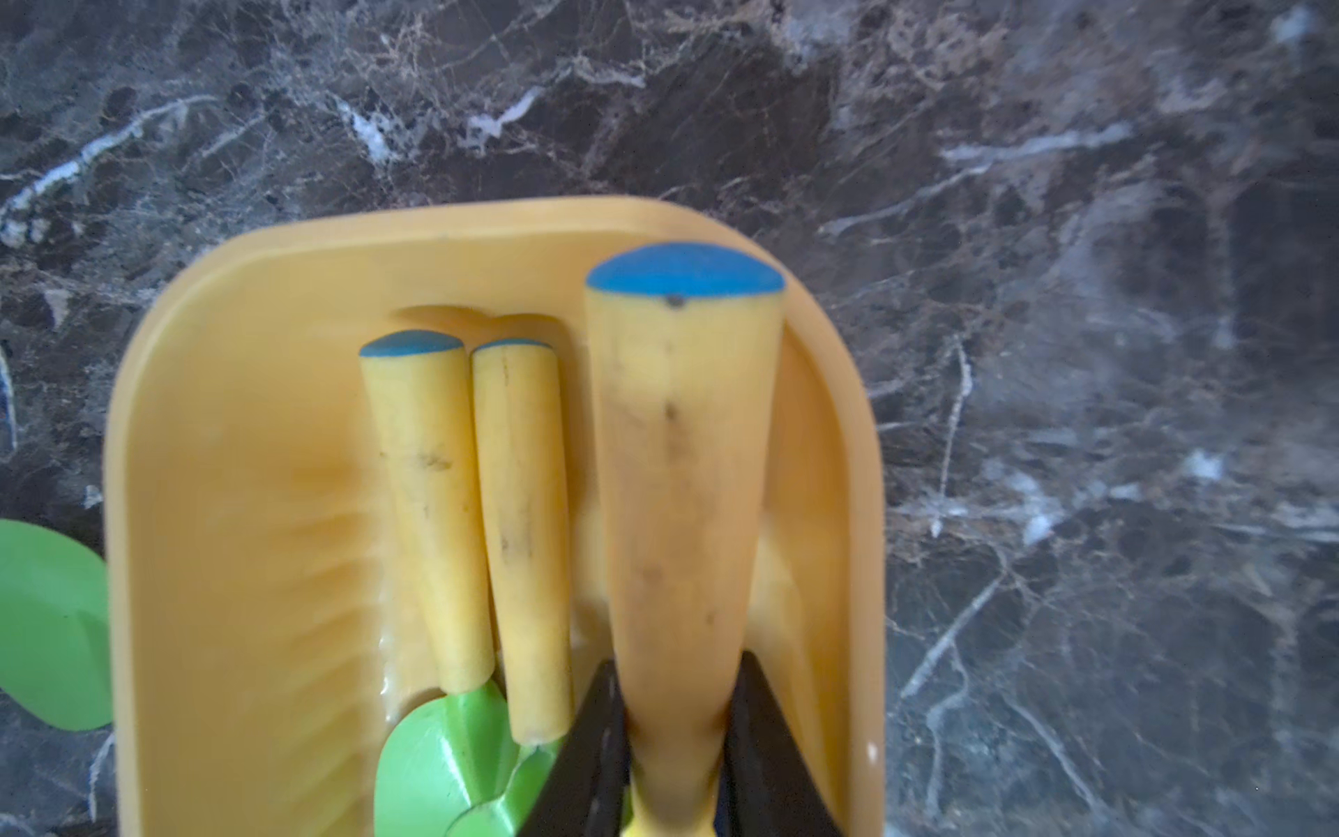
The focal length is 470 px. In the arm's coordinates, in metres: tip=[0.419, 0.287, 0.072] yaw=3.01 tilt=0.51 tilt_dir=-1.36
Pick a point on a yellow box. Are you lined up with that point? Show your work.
Yellow box: at (272, 660)
Going straight down, the gripper lands at: (666, 687)
Offset right in the image ≈ -0.114 m
Offset up in the image ≈ -0.012 m (measured in the arm's xy plane; from this camera angle, the point appears above the landing spot)
Image right, in the arm's axes = (cos(yaw), sin(yaw)) = (cos(3.01), sin(3.01)) = (-0.991, 0.131)
Image up, in the arm's axes = (-sin(yaw), cos(yaw)) = (-0.131, -0.991)
Move = offset right × image right + offset up × image up = -0.114 × (-0.991, 0.131) + (-0.012) × (-0.131, -0.991) = (0.115, -0.003) m
Goal = tip + move = (0.419, 0.287) + (0.115, -0.003) = (0.534, 0.284) m
Distance to move = √(0.115² + (-0.003)²) = 0.115 m
Lined up (within 0.02 m)? 0.115 ≥ 0.02, so no
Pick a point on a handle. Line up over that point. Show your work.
Handle: at (415, 364)
Going straight down, the gripper lands at: (666, 687)
Offset right in the image ≈ -0.068 m
Offset up in the image ≈ 0.064 m
Image right, in the arm's axes = (cos(yaw), sin(yaw)) = (cos(3.01), sin(3.01)) = (-0.991, 0.131)
Image up, in the arm's axes = (-sin(yaw), cos(yaw)) = (-0.131, -0.991)
Move = offset right × image right + offset up × image up = -0.068 × (-0.991, 0.131) + 0.064 × (-0.131, -0.991) = (0.059, -0.072) m
Goal = tip + move = (0.419, 0.287) + (0.059, -0.072) = (0.478, 0.215) m
Distance to move = √(0.059² + (-0.072)²) = 0.093 m
Lined up before moving (within 0.02 m)? 0.093 ≥ 0.02, so no
